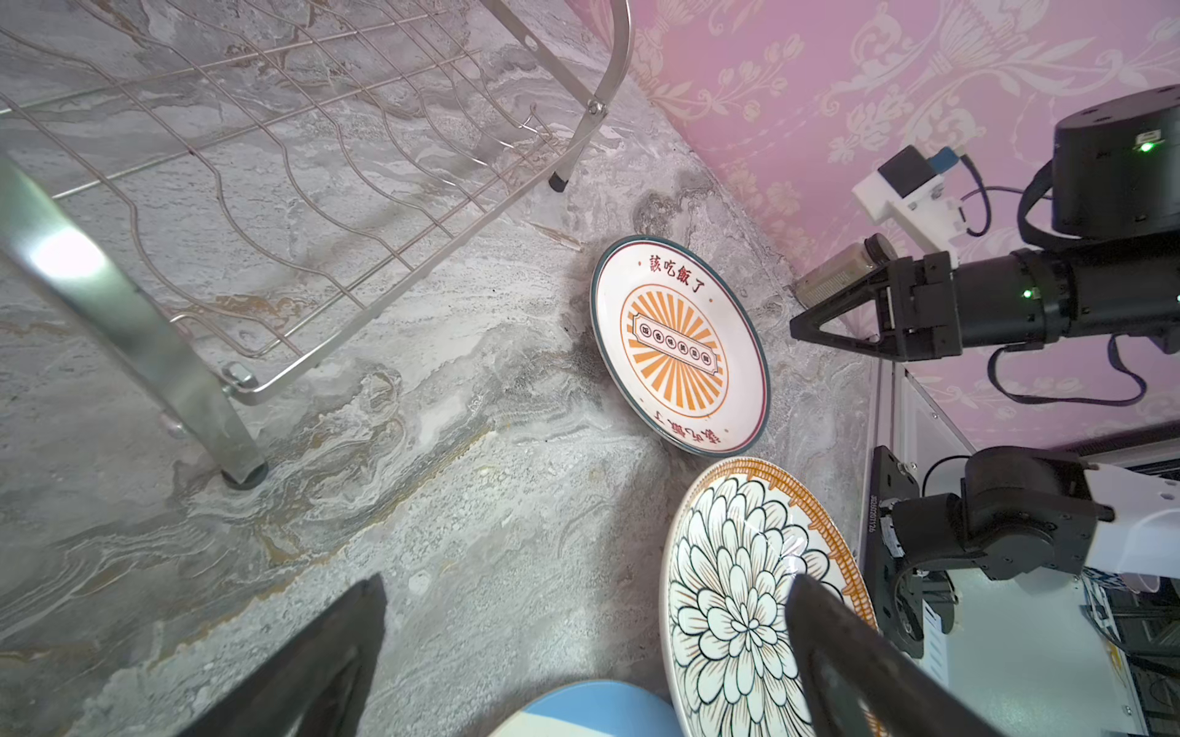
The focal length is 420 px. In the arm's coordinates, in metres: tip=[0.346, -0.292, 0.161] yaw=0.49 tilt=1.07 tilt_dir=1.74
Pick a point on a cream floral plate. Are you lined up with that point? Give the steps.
Cream floral plate: at (751, 533)
Going straight down, the gripper lands at: (432, 611)
Error right in the image: about 0.236 m
Error up in the image: about 0.049 m
Image right, in the arm's axes = (cos(yaw), sin(yaw)) = (cos(0.49), sin(0.49)) = (0.882, 0.471)
Image up, in the arm's axes = (-sin(yaw), cos(yaw)) = (-0.471, 0.882)
Move = error right * image right + error up * image up = 0.236 * (0.882, 0.471) + 0.049 * (-0.471, 0.882) = (0.185, 0.154) m
Goal = tip + move = (0.346, -0.292) + (0.185, 0.154) = (0.531, -0.138) m
Length of the move = sqrt(0.185^2 + 0.154^2) = 0.241 m
Lined up (within 0.02 m)? 0.241 >= 0.02, so no
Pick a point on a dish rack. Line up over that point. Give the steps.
Dish rack: at (145, 315)
Going straight down, the gripper lands at: (432, 611)
Error right in the image: about -0.100 m
Error up in the image: about 0.051 m
Image right, in the arm's axes = (cos(yaw), sin(yaw)) = (cos(0.49), sin(0.49)) = (0.882, 0.471)
Image up, in the arm's axes = (-sin(yaw), cos(yaw)) = (-0.471, 0.882)
Move = error right * image right + error up * image up = -0.100 * (0.882, 0.471) + 0.051 * (-0.471, 0.882) = (-0.112, -0.002) m
Goal = tip + move = (0.346, -0.292) + (-0.112, -0.002) = (0.234, -0.294) m
Length of the move = sqrt((-0.112)^2 + (-0.002)^2) = 0.112 m
Lined up already (within 0.02 m)? 0.112 >= 0.02, so no
